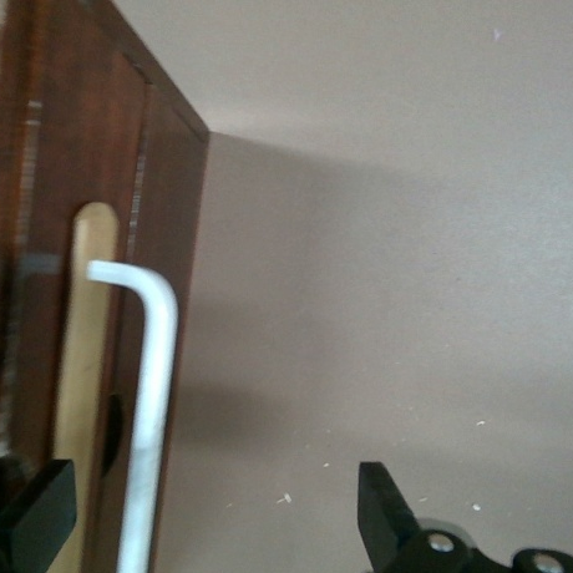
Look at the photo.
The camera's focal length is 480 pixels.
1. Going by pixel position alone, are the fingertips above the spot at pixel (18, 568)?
yes
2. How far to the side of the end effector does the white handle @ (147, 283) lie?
left 0.8 inches
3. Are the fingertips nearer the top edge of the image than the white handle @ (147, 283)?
no
